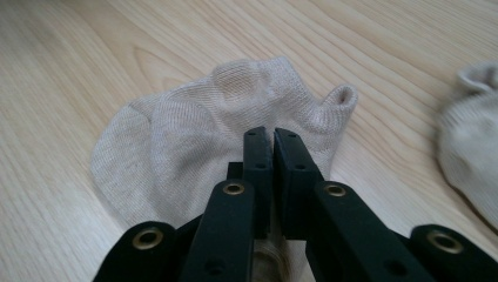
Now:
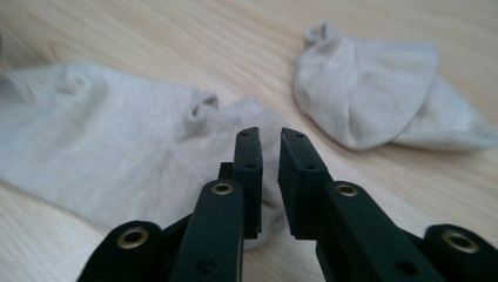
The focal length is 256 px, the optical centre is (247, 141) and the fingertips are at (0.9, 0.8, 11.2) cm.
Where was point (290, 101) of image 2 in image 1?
[432, 166]
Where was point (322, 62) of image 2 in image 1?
[490, 121]
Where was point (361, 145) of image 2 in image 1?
out of view
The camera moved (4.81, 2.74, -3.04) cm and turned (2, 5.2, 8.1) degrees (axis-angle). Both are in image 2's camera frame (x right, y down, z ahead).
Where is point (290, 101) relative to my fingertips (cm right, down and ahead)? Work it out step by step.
Same point in image 1: (432, 166)
Lens distortion: small
With the camera's turn undone = (432, 166) rotated by (-2, -5.2, -8.1) degrees = (401, 150)
Parallax in x = 401 - 290 = 111 px
Pixels from centre = 401 - 247 = 154 px
Depth = (focal length × move right - pixels from centre × move ahead) / parallax = (256 × 4.81 - 154 × (-3.04)) / 111 = (1231.36 - (-468.16)) / 111 = 1699.52 / 111 = 15.3 cm
Right of the camera = (x - centre x) × depth / focal length = (290 - 247) × 15.3 / 256 = 2.6 cm
Down from the camera = (y - centre y) × depth / focal length = (101 - 141) × 15.3 / 256 = -2.4 cm
Offset = (right, down, depth) - fingertips = (2.6, -2.4, 15.3) - (0.9, 0.8, 11.2) = (1.7, -3.2, 4.1) cm
Between the fingers? no
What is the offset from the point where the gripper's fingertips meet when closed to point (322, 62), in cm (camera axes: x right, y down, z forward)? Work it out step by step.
Same point in image 1: (490, 121)
Lens distortion: small
With the camera's turn undone = (490, 121) rotated by (-2, -5.2, -8.1) degrees = (444, 101)
Parallax in x = 444 - 322 = 122 px
Pixels from centre = 444 - 247 = 197 px
Depth = (focal length × move right - pixels from centre × move ahead) / parallax = (256 × 4.81 - 197 × (-3.04)) / 122 = (1231.36 - (-598.88)) / 122 = 1830.24 / 122 = 15.0 cm
Right of the camera = (x - centre x) × depth / focal length = (322 - 247) × 15.0 / 256 = 4.4 cm
Down from the camera = (y - centre y) × depth / focal length = (62 - 141) × 15.0 / 256 = -4.6 cm
Offset = (right, down, depth) - fingertips = (4.4, -4.6, 15.0) - (0.9, 0.8, 11.2) = (3.5, -5.4, 3.8) cm
Between the fingers? no
